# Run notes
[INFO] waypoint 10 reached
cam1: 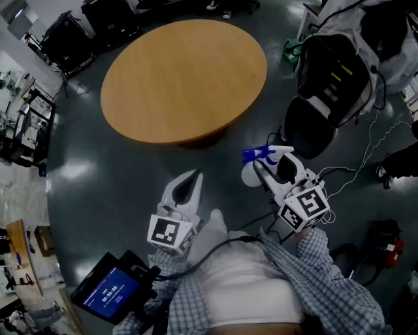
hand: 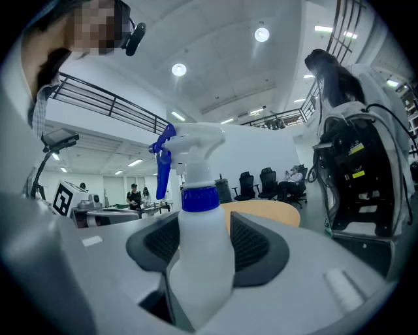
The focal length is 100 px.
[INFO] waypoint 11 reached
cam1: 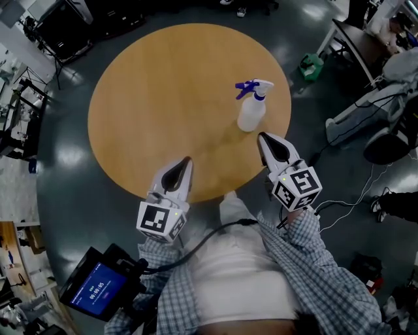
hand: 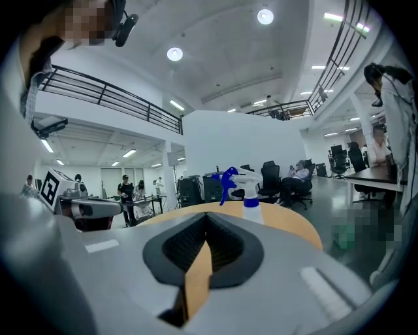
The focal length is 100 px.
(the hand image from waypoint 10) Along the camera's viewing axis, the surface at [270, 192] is 6.4 ft out.
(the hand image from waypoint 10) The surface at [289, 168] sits 8.3 ft from the camera.
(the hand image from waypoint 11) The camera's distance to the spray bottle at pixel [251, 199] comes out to 0.9 ft.
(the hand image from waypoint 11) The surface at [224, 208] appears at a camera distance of 2.2 ft.
